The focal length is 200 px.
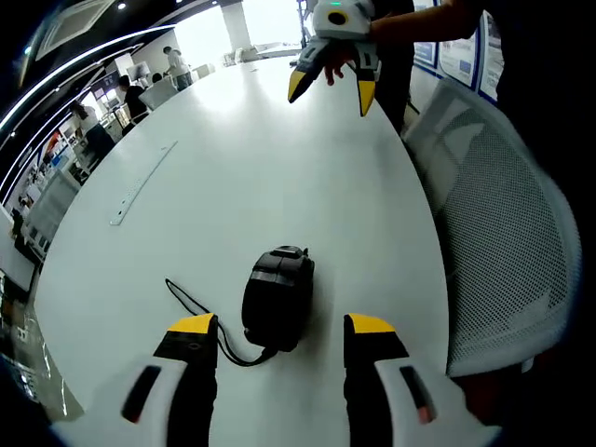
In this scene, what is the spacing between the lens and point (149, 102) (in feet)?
3.141

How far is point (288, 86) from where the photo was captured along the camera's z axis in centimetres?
62.4

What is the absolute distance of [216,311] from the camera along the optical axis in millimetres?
203

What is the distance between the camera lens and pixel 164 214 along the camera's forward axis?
302mm

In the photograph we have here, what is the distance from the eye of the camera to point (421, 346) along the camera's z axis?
15.1 cm

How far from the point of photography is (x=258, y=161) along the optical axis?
34.5cm

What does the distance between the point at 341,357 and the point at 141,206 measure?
17.19 inches

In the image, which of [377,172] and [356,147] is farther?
[356,147]

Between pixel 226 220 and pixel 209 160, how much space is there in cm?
17.9

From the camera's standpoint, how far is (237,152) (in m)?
0.373

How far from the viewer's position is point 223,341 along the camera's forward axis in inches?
7.19

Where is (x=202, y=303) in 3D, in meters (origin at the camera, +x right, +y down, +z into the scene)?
(-0.105, 0.092, 0.210)

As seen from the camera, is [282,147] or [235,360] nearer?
[235,360]

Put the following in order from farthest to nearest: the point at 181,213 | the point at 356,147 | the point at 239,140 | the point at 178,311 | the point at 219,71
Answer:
the point at 219,71 → the point at 239,140 → the point at 356,147 → the point at 181,213 → the point at 178,311

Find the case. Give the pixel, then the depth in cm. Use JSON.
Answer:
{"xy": [277, 296], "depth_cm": 12.8}

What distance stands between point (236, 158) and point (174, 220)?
165 millimetres

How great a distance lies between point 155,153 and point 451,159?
723 mm

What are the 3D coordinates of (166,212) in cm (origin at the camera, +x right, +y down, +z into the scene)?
(-22.0, -2.6, 30.4)
